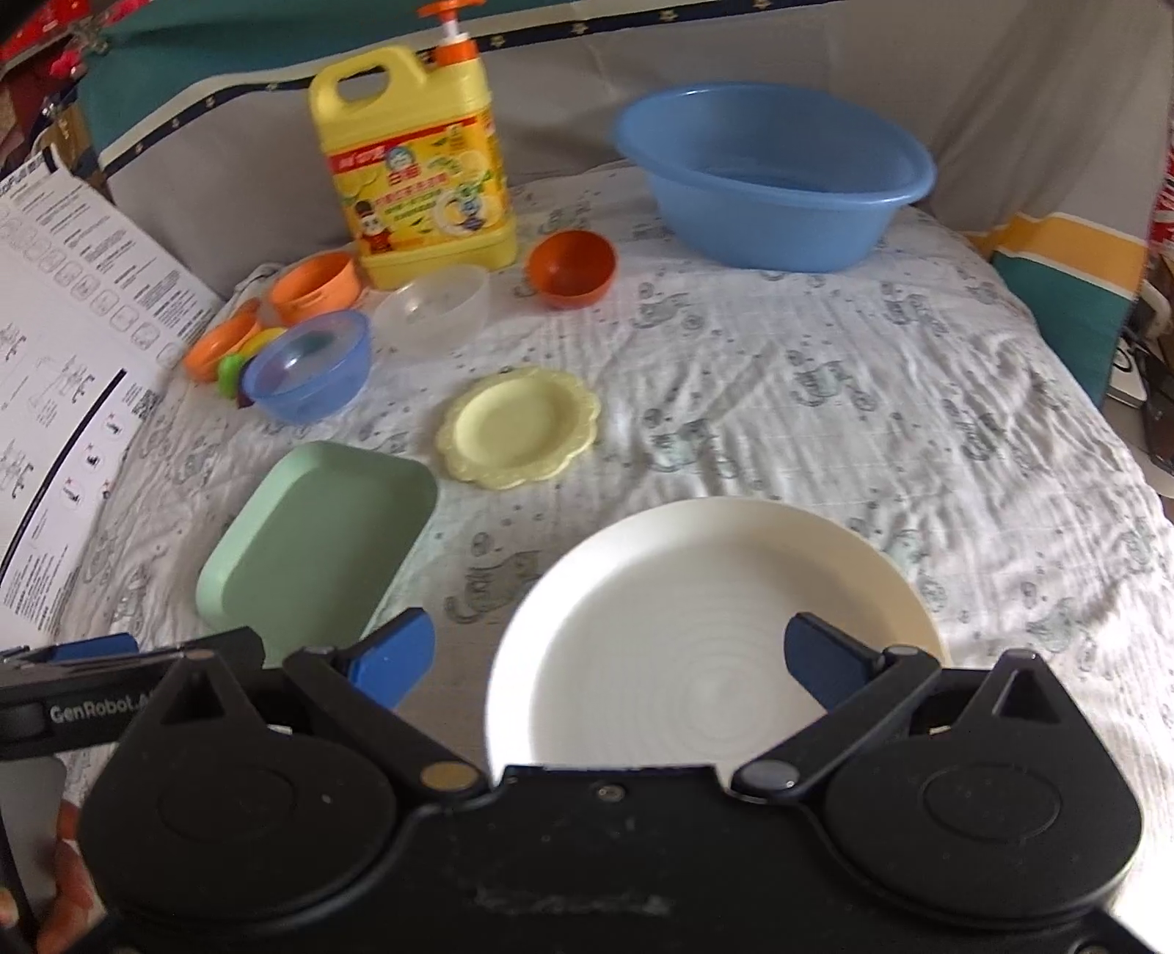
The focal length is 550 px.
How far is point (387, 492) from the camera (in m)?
0.305
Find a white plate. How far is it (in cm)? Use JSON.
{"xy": [646, 650], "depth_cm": 23.2}
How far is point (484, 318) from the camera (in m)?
0.379
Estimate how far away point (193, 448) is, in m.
0.369
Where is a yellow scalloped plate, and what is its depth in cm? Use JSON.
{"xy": [515, 428], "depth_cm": 32.7}
